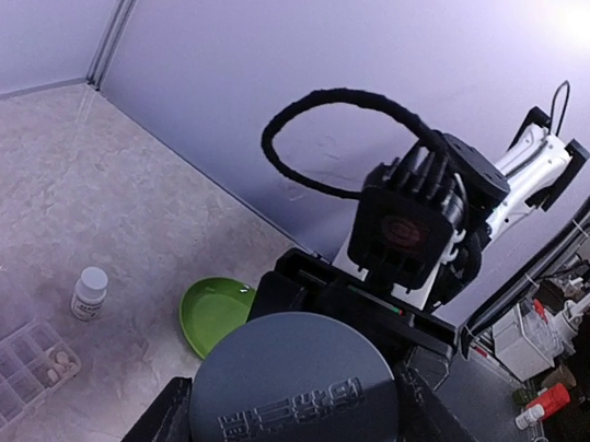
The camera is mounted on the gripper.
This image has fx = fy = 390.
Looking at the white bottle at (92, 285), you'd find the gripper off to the right in this shot.
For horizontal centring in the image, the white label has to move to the right.
